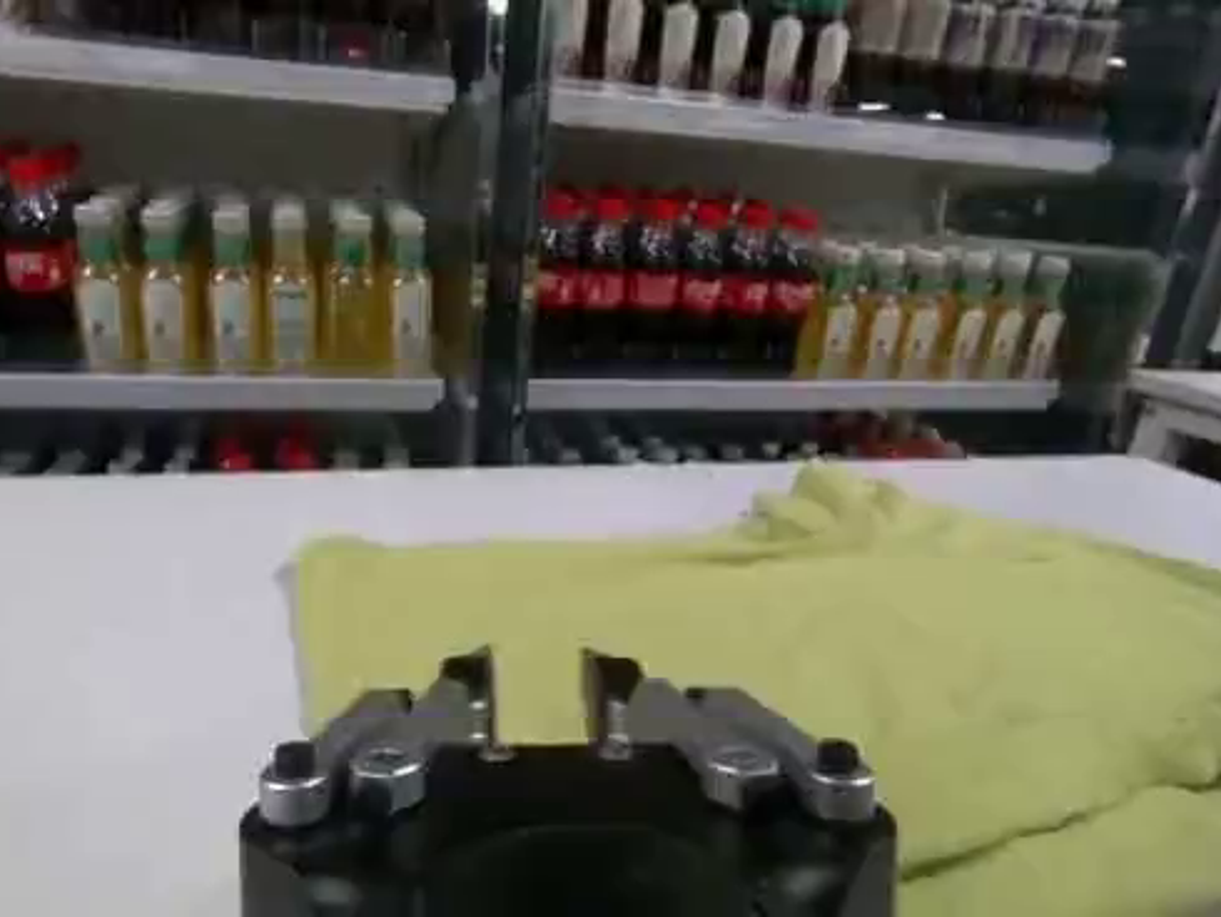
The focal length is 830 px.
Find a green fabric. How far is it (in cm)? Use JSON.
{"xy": [1045, 669], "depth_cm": 38.0}
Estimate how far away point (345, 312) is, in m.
1.030
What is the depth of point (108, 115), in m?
1.135
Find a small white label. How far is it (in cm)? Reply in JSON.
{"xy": [165, 297], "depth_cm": 96.7}
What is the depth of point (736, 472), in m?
0.606
